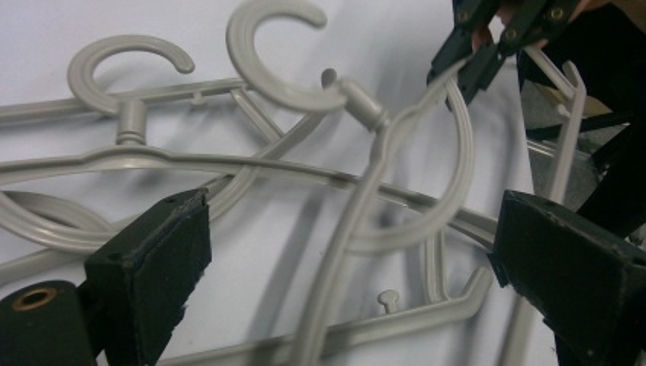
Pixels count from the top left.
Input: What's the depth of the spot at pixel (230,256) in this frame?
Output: Approximately 168 mm.
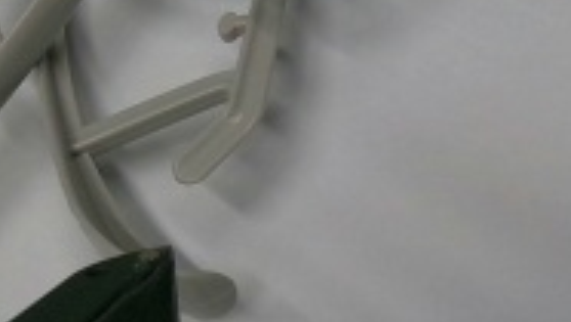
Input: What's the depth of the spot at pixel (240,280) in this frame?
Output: Approximately 179 mm.
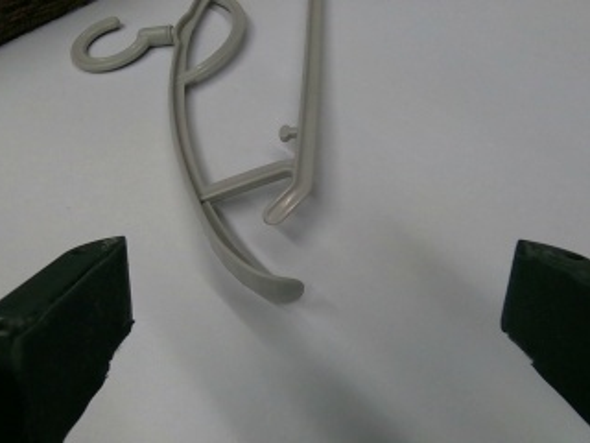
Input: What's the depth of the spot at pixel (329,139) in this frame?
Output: Approximately 234 mm.
